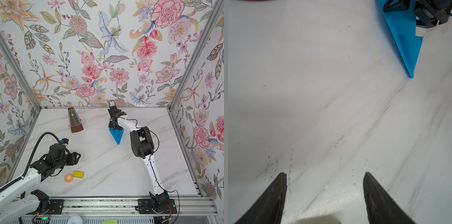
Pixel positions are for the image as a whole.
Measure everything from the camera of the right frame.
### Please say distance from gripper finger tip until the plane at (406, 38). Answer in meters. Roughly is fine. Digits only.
0.33

